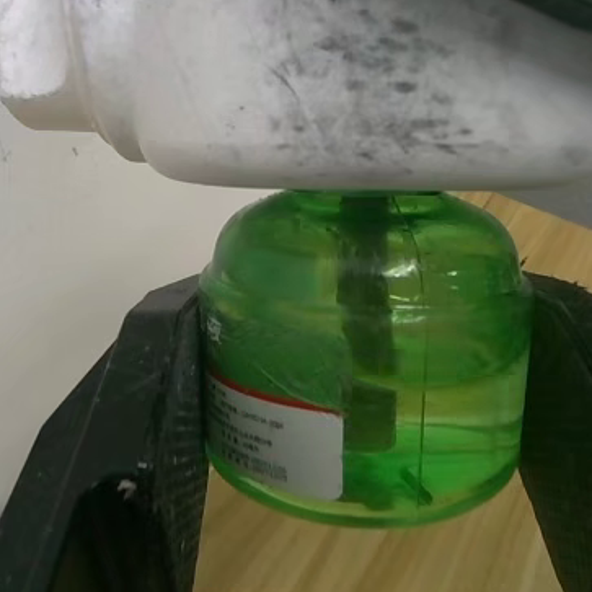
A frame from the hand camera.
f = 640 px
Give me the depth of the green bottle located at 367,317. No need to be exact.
3 inches.
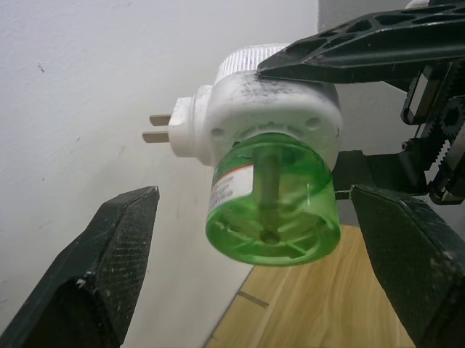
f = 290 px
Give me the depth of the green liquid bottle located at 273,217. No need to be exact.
3 inches.
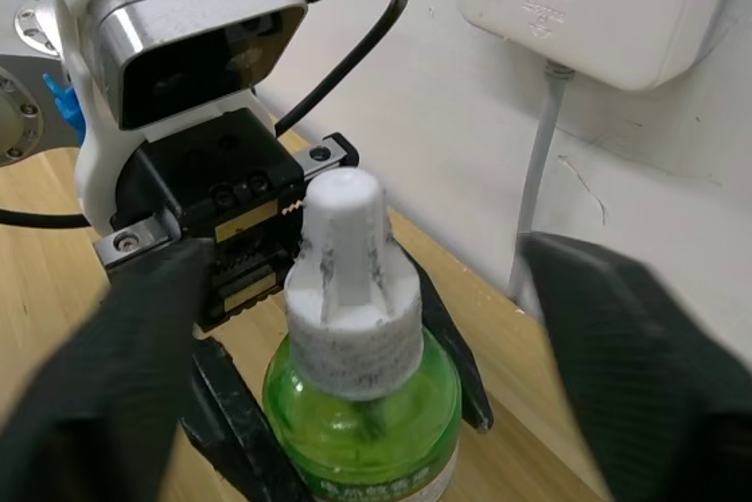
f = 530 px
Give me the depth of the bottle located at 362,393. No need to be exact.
4 inches.
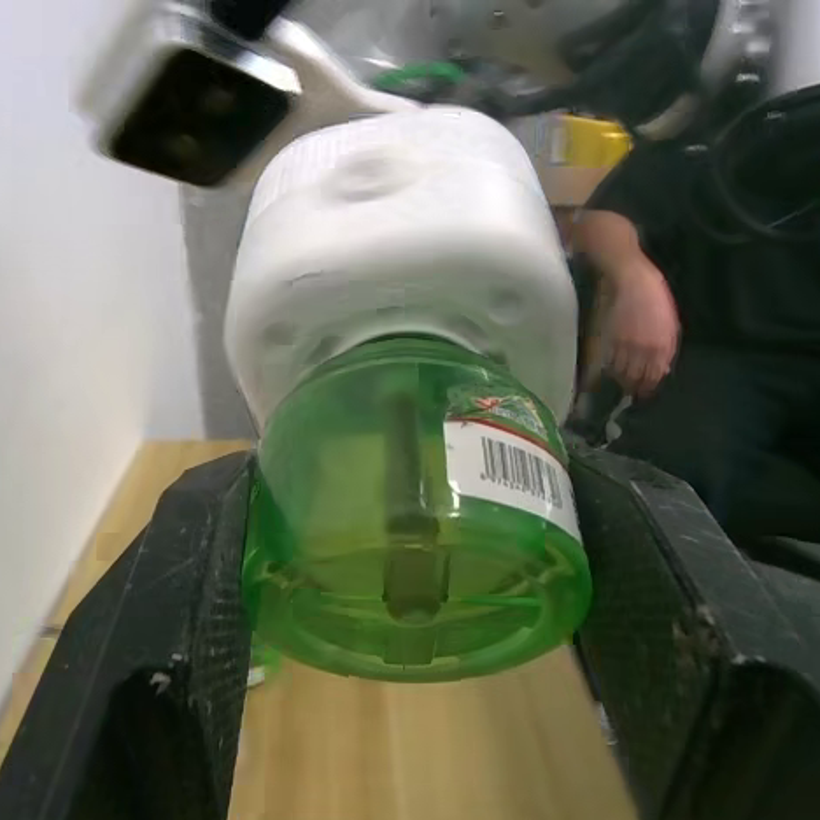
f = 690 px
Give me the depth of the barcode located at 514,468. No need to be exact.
3 inches.
